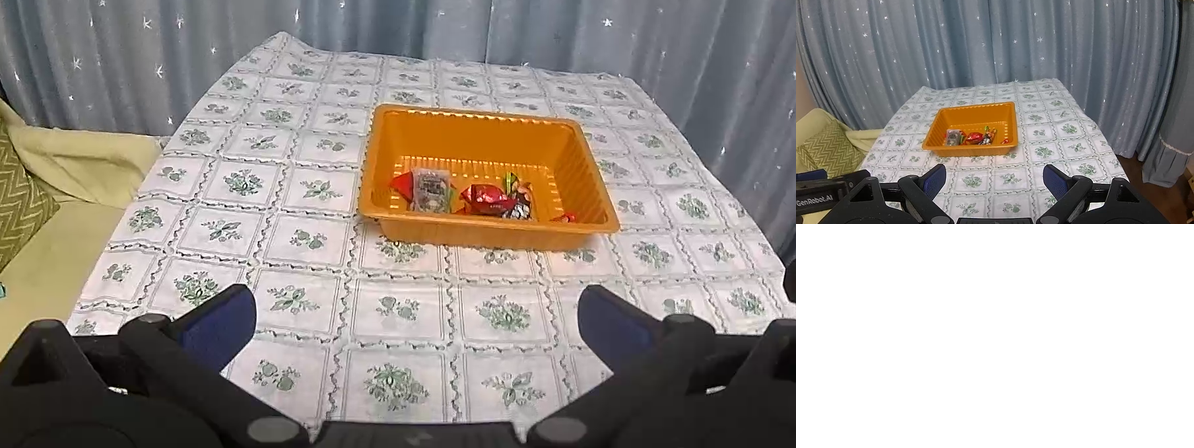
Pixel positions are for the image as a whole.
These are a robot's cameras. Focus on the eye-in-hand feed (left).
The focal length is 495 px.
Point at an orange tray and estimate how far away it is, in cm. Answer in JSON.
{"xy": [469, 127], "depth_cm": 64.5}
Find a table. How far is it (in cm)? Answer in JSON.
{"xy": [298, 299], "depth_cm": 45.4}
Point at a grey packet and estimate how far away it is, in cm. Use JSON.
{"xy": [430, 189], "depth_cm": 55.0}
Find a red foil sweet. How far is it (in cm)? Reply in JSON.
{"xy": [487, 199], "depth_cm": 54.9}
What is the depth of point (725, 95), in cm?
102.9
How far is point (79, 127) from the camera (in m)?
1.075
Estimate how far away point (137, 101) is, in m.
1.053
